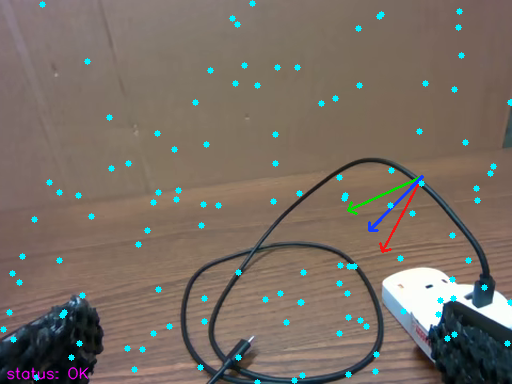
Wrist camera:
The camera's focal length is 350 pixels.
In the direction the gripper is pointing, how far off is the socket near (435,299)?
15.2 cm
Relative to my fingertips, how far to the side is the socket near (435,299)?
right 13.5 cm
